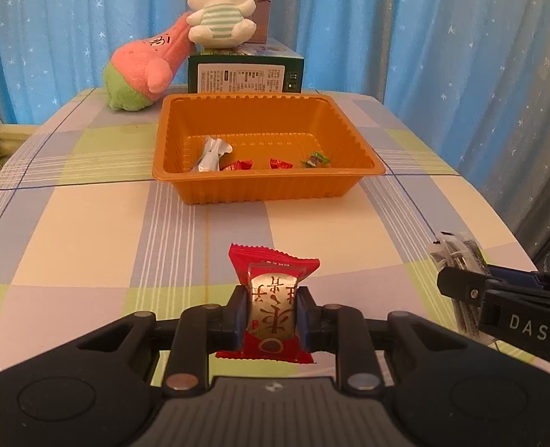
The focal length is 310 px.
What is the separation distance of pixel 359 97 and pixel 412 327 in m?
0.78

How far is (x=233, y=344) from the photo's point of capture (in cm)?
9.4

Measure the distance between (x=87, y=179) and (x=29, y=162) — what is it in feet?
0.47

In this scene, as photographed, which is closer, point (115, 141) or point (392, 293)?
point (392, 293)

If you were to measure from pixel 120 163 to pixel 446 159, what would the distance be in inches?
39.00

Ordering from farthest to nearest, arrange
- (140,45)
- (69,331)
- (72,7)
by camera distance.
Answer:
(72,7)
(140,45)
(69,331)

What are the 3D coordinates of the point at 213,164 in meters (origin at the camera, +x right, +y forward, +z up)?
(-0.080, 0.390, 0.076)

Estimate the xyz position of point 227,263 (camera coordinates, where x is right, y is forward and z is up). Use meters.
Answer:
(-0.048, 0.309, -0.040)

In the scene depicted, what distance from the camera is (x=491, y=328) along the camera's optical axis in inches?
4.51

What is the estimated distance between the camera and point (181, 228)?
33.5cm

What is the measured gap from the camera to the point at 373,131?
590mm

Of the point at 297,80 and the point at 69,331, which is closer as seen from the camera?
the point at 69,331

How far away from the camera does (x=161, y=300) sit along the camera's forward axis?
0.27 m

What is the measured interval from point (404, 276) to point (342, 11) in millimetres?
757

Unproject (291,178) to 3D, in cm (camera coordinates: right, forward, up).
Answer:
(1.9, 34.9, 5.1)

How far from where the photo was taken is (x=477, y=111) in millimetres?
807

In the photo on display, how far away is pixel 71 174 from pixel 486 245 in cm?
60.9

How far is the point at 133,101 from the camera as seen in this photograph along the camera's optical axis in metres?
0.52

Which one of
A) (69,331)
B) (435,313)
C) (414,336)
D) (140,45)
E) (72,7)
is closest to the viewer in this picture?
(414,336)

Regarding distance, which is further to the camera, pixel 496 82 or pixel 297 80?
pixel 496 82

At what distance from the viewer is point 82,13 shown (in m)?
0.67

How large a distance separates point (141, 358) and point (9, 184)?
46.9 cm

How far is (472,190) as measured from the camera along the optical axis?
474 mm
